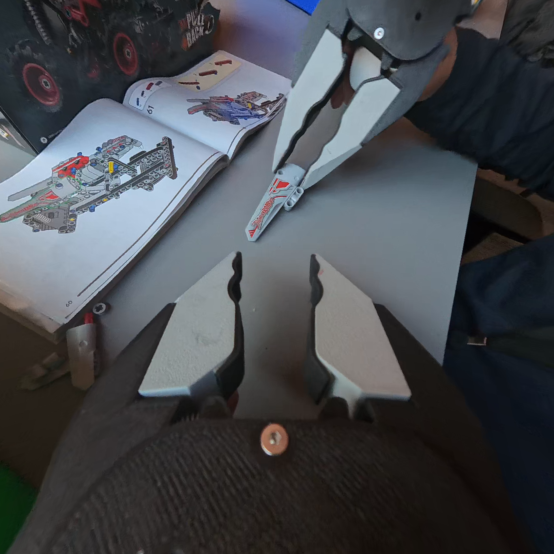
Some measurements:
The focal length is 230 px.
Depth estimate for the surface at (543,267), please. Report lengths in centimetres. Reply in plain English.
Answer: The photo places the surface at (543,267) at a depth of 21.5 centimetres.
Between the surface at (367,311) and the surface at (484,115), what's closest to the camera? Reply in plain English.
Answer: In the comparison between the surface at (367,311) and the surface at (484,115), the closer to the camera is the surface at (367,311).
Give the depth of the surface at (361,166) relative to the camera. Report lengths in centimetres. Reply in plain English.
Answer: By my estimate, the surface at (361,166) is 26.3 centimetres from the camera.
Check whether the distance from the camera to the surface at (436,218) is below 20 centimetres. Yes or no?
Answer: No
